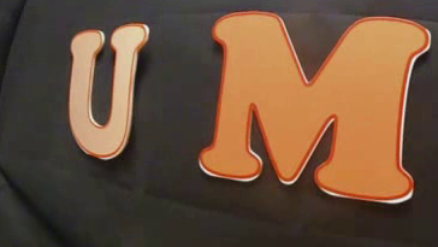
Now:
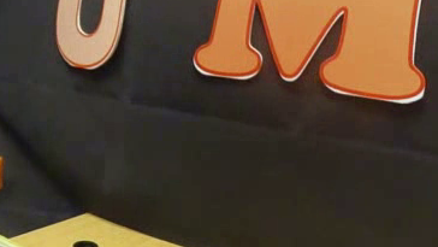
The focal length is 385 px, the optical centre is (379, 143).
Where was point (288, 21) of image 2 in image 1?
[283, 127]
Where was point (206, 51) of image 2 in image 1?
[210, 153]
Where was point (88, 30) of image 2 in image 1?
[100, 122]
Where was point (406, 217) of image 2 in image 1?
out of view
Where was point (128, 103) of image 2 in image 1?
[141, 193]
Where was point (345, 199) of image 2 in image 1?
out of view
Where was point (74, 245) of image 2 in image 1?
out of view
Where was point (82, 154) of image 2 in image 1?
[101, 234]
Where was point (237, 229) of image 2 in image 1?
out of view
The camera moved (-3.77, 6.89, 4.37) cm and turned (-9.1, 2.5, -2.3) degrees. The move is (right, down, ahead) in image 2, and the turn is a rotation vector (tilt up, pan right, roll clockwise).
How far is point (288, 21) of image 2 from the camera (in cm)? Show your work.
Same point in image 1: (283, 127)
Lens distortion: too large to triangulate
Depth ≈ 50.9 cm
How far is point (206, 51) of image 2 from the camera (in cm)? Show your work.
Same point in image 1: (210, 153)
Lens distortion: too large to triangulate
Depth ≈ 53.1 cm
